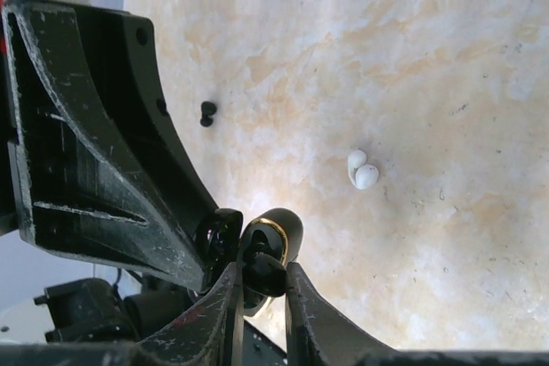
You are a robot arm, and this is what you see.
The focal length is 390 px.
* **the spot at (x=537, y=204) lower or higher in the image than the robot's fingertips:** higher
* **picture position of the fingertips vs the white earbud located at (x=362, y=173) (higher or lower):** lower
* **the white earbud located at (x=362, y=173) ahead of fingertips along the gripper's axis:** 112 millimetres
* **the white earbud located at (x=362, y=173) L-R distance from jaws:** right by 62 millimetres
